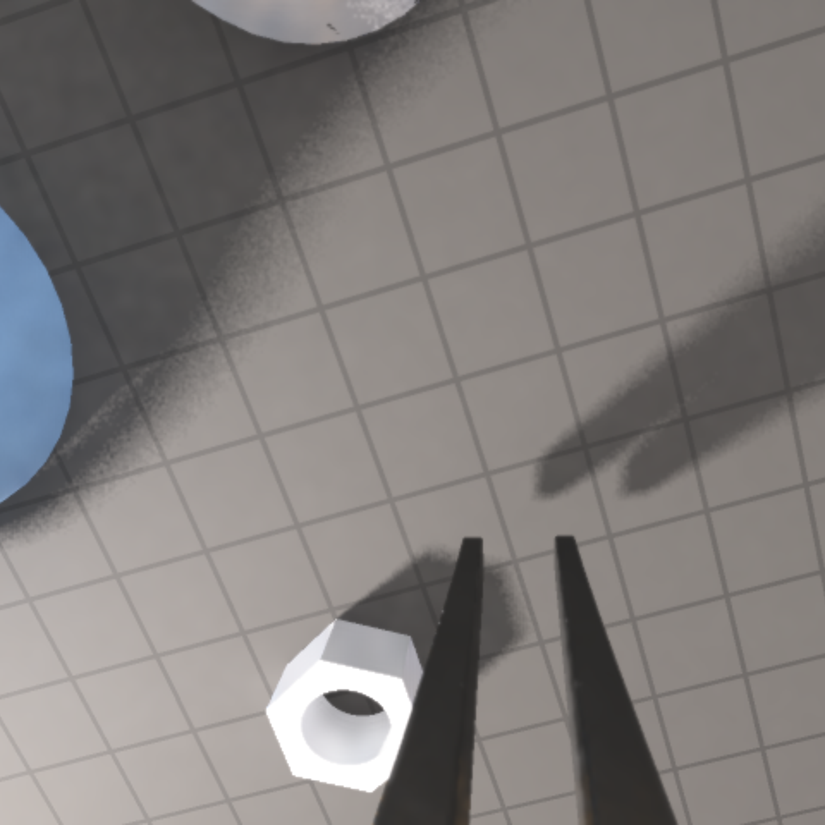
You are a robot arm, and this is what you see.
Taken left-right from the claw, the nut at (334, 731) is located 4 cm to the left.
Compared with the fingertips, the surface at (67, 727) sits off to the side by 9 cm to the left.
Aligning the fingers with the nut at (334, 731), as seen in the wrist camera, takes a vertical move of 4 cm down.
